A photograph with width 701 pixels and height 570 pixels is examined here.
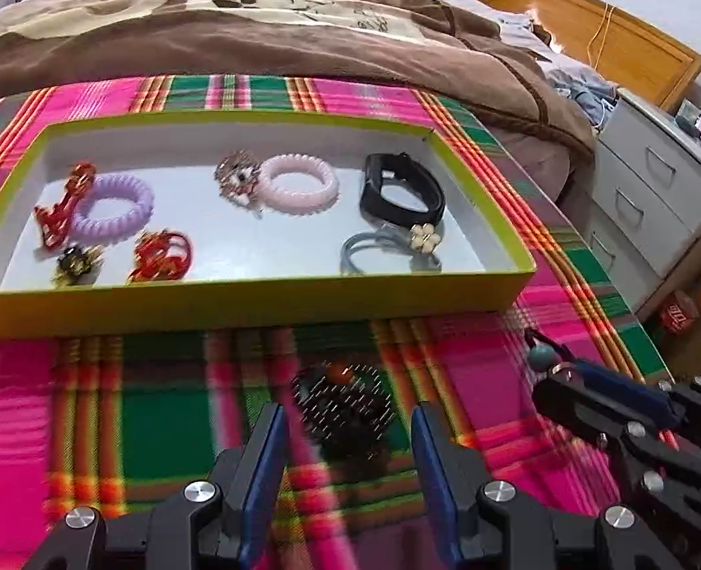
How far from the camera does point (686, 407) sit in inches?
4.92

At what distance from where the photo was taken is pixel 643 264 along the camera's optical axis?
828mm

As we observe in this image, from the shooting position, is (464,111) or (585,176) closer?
(464,111)

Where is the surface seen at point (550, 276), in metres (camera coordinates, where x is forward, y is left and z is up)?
(0.251, -0.133, 0.007)

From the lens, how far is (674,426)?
0.390 ft

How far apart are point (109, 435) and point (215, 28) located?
0.796 m

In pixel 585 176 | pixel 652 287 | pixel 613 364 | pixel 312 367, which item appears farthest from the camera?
pixel 585 176

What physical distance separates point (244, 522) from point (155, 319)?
4.20 inches

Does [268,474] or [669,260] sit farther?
[669,260]

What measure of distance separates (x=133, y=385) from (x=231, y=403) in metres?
0.041

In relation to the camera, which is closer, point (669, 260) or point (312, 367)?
point (312, 367)

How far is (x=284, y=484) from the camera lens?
13.3 cm

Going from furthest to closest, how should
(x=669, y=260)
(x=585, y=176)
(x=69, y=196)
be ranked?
(x=585, y=176) → (x=669, y=260) → (x=69, y=196)

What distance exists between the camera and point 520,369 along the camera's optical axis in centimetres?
19.4

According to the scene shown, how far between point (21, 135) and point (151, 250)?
220 millimetres

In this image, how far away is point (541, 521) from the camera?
6.4 cm

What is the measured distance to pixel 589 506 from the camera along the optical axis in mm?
147

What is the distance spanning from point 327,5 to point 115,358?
44.44 inches

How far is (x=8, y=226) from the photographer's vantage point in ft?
0.530

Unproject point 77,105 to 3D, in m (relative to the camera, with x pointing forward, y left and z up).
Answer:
(0.285, 0.245, 0.166)

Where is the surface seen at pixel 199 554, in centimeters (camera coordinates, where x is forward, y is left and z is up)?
(6.0, 2.8, -4.9)

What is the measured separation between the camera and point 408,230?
9.63 inches

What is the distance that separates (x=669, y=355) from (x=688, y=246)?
397 mm
